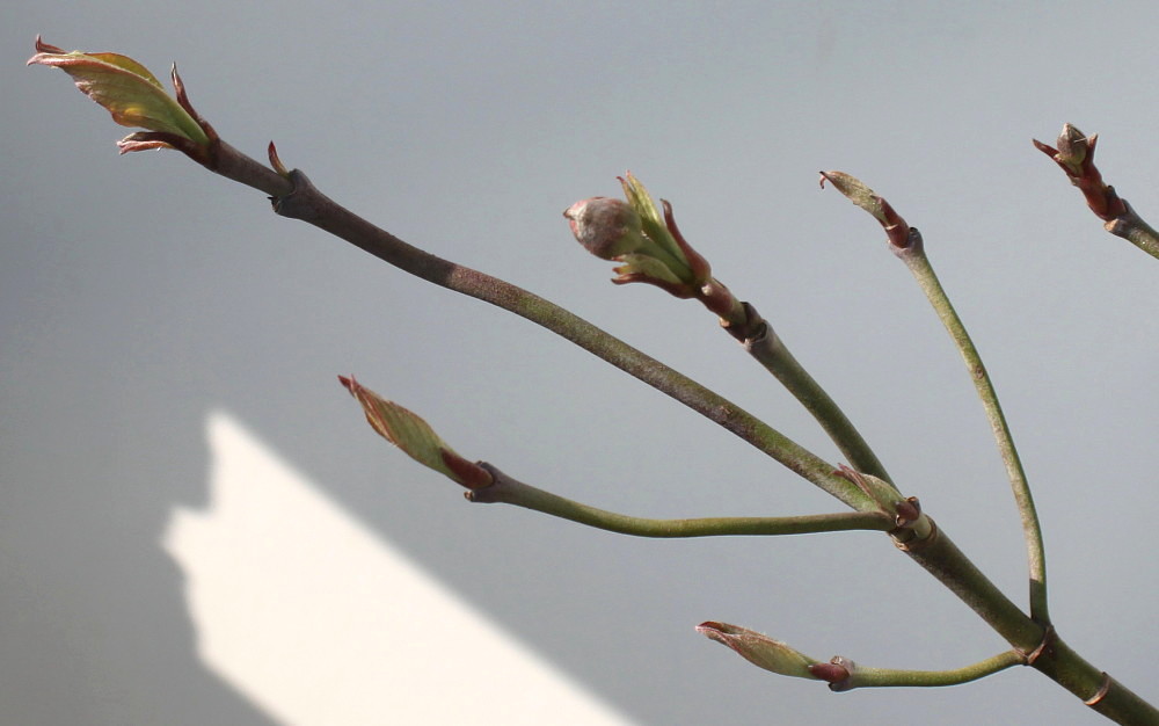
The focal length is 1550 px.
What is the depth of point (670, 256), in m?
0.15
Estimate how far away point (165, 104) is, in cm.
15.9
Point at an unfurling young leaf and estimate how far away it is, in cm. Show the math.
Location: (130, 99)
Endpoints: (37, 38), (206, 145)
Span in pixels = √((206 - 37)² + (145 - 38)²) = 200 px
Physical span ≈ 2.0 cm
Depth = focal length × physical span / span in pixels = 1550 × 2.0 / 200 = 15.5 cm
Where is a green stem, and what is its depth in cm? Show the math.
Location: (566, 328)
Endpoints: (237, 161), (872, 505)
Span in pixels = √((872 - 237)² + (505 - 161)²) = 722 px
Physical span ≈ 7.5 cm
Depth = focal length × physical span / span in pixels = 1550 × 7.5 / 722 = 16.1 cm
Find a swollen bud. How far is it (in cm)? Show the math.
Location: (639, 240)
Endpoints: (580, 201), (705, 284)
Span in pixels = √((705 - 580)² + (284 - 201)²) = 150 px
Physical span ≈ 1.5 cm
Depth = focal length × physical span / span in pixels = 1550 × 1.5 / 150 = 15.5 cm
